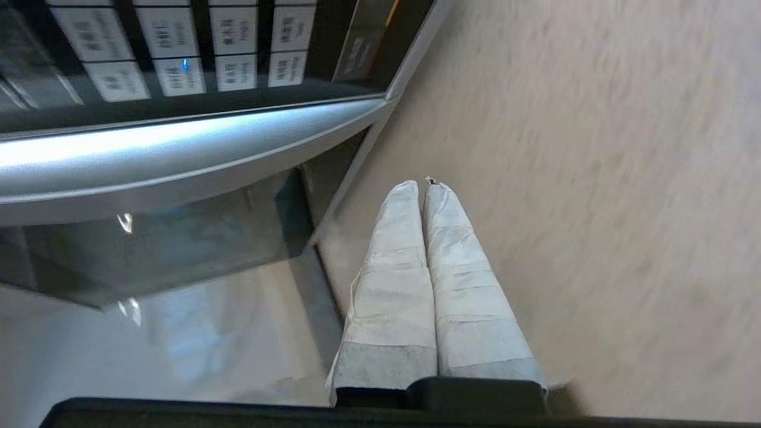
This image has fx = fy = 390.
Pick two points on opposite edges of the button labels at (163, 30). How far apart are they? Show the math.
Actual size ~ 1.6 cm
Edges: (144, 34), (194, 26)
Apparent size = sqrt((194 - 144)**2 + (34 - 26)**2) = 51 px
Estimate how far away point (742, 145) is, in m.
0.112
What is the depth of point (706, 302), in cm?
13.0
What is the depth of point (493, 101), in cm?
19.8
